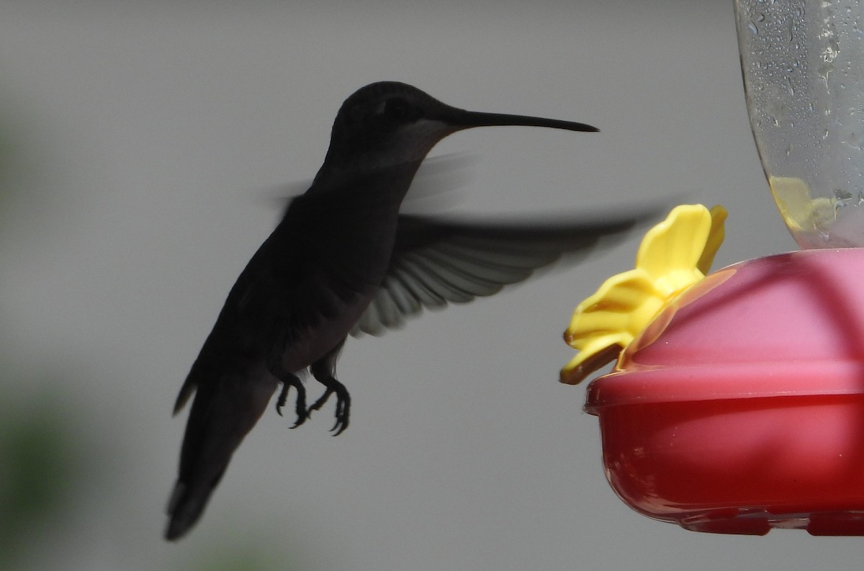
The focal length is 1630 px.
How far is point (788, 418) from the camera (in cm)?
16.9
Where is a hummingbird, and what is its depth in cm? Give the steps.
Location: (351, 278)
Edges: (165, 531), (524, 116)
Span in pixels = sqrt((524 - 165)**2 + (531 - 116)**2) = 549 px
Actual span ~ 7.6 cm
Distance from the camera = focal length * actual span / span in pixels = 1630 * 7.6 / 549 = 22.6 cm
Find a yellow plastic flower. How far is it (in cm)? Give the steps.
Location: (644, 288)
Edges: (561, 381), (720, 207)
Span in pixels = sqrt((720 - 561)**2 + (381 - 207)**2) = 236 px
Actual span ~ 2.9 cm
Distance from the camera = focal length * actual span / span in pixels = 1630 * 2.9 / 236 = 20.0 cm
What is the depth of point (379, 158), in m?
0.222
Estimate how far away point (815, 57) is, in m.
0.215
